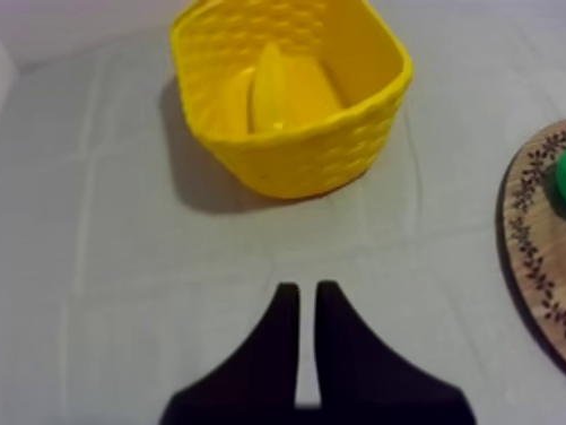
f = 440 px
### What's the distance to the banana at (270, 89) from the camera position in inches? A rough figure will do.
Approximately 19 in

### Depth estimate for the spot at (550, 401), please. Give it in inches. A rough figure will do.
Approximately 11 in

### whether the spot at (57, 231) is farther from the viewer than the spot at (78, 112)
(Y/N)
N

### Is the spot at (81, 114) out past 10 in from the camera? (Y/N)
Y

### Tell me which of the spot at (512, 346) and the spot at (216, 241) sits nearer to the lens.
The spot at (512, 346)

### Need depth of the spot at (48, 200) from the camera. Give it in inches. A rough figure will do.
Approximately 19 in

### what is distance between the spot at (512, 346) and the spot at (48, 200)
Give it in inches. A rough figure will do.
Approximately 20 in

